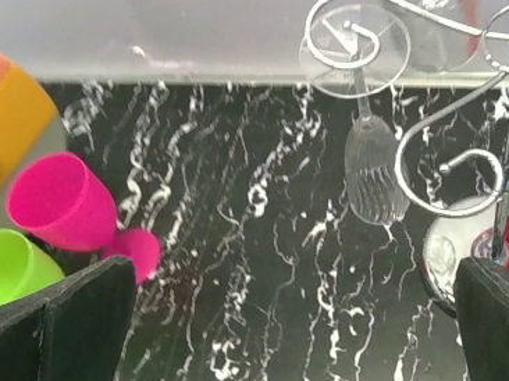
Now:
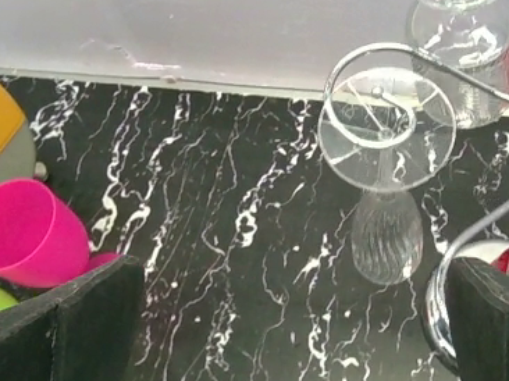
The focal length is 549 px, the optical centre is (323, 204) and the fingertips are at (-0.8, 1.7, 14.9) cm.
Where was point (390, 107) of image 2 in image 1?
[358, 37]
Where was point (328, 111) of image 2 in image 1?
[307, 41]
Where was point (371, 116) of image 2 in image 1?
[342, 44]
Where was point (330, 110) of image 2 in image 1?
[308, 39]
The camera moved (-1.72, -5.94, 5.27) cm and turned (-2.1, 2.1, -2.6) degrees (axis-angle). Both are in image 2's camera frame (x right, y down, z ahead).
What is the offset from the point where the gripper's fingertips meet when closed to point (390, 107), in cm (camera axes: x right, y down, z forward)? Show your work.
Match in image 1: (358, 37)
Lens distortion: small
With the camera's turn undone = (358, 37) rotated by (2.1, -2.1, 2.6) degrees = (346, 16)
Disparity in y = 16 − 107 = -91 px
Pixels from centre = 16 − 204 = -188 px
Depth = (focal length × move down − pixels from centre × move ahead) ÷ disparity = (549 × (-5.94) − (-188) × 5.27) ÷ (-91) = (-3261.06 − (-990.76)) ÷ (-91) = -2270.3 ÷ (-91) = 24.9 cm
Right of the camera = (x − centre x) × depth ÷ focal length = (390 − 323) × 24.9 ÷ 549 = 3.0 cm
Down from the camera = (y − centre y) × depth ÷ focal length = (107 − 204) × 24.9 ÷ 549 = -4.4 cm
Offset = (right, down, depth) − fingertips = (3.0, -4.4, 24.9) − (-0.8, 1.7, 14.9) = (3.8, -6.1, 10.0) cm
Between the fingers? no
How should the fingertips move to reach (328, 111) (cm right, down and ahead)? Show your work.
Match in image 1: (307, 41)
Lens distortion: small
With the camera's turn undone = (307, 41) rotated by (2.1, -2.1, 2.6) degrees = (295, 18)
Disparity in y = 18 − 111 = -93 px
Pixels from centre = 18 − 204 = -186 px
Depth = (focal length × move down − pixels from centre × move ahead) ÷ disparity = (549 × (-5.94) − (-186) × 5.27) ÷ (-93) = (-3261.06 − (-980.22)) ÷ (-93) = -2280.84 ÷ (-93) = 24.5 cm
Right of the camera = (x − centre x) × depth ÷ focal length = (328 − 323) × 24.5 ÷ 549 = 0.2 cm
Down from the camera = (y − centre y) × depth ÷ focal length = (111 − 204) × 24.5 ÷ 549 = -4.2 cm
Offset = (right, down, depth) − fingertips = (0.2, -4.2, 24.5) − (-0.8, 1.7, 14.9) = (1.0, -5.9, 9.6) cm
Between the fingers? no
